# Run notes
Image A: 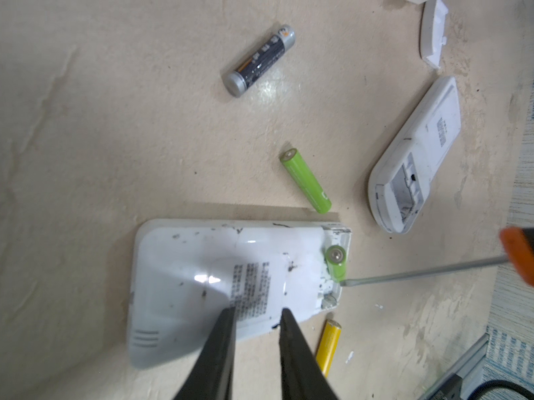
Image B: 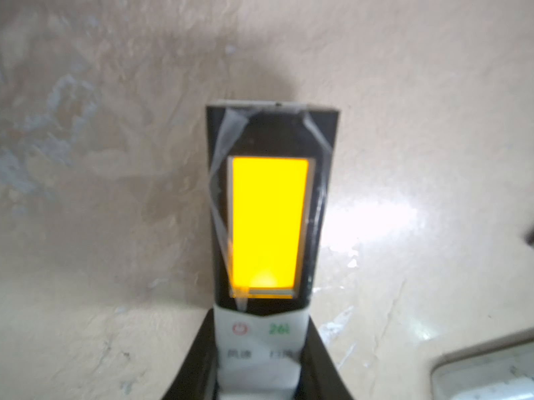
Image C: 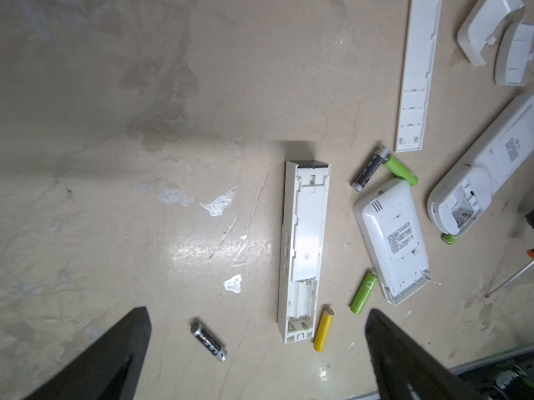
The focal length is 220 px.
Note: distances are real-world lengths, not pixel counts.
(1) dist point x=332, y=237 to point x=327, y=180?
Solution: 6.8 centimeters
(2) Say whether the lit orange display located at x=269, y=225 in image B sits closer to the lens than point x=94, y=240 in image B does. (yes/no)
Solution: yes
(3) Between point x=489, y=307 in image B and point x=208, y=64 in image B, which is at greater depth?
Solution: point x=489, y=307 in image B
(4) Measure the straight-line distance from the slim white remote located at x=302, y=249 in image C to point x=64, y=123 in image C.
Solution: 17.9 centimeters
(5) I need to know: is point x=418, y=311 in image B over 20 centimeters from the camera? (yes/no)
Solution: no
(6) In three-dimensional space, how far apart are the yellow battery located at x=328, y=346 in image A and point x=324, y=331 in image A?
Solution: 0.8 centimeters
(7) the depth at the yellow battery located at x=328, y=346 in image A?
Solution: 16.1 centimeters
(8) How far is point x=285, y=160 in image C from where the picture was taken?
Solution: 18.1 centimeters
